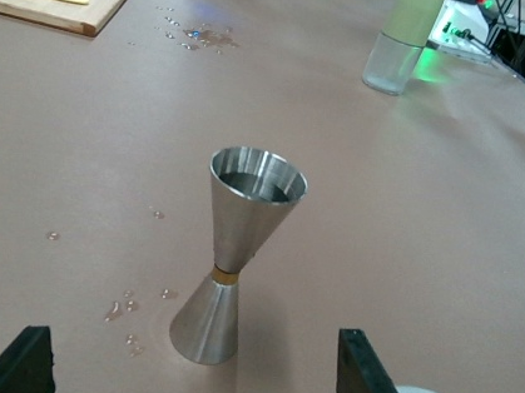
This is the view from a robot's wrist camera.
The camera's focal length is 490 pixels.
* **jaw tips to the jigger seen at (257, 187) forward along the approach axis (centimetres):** 9
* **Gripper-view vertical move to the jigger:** up
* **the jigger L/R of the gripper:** right
